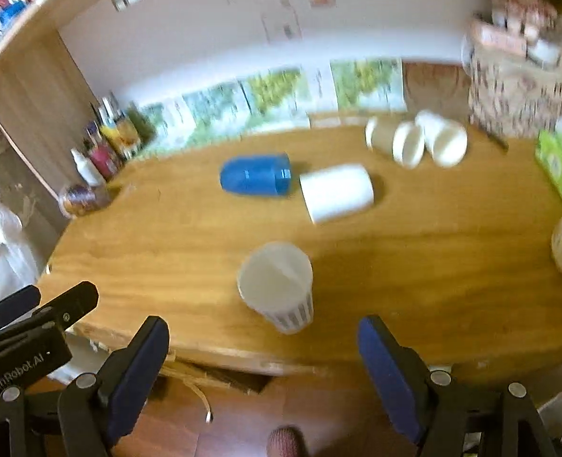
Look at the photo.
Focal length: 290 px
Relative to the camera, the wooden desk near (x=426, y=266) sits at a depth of 12.9 inches.
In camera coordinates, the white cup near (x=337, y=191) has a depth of 15.0 inches.
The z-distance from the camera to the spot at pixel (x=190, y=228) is 18.5 inches.
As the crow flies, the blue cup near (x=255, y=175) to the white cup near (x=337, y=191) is 5.0 inches.
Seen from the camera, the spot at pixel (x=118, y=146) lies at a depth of 26.7 inches.
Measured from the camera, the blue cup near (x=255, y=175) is 17.1 inches away.
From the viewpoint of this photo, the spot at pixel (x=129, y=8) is 18.1 inches away.
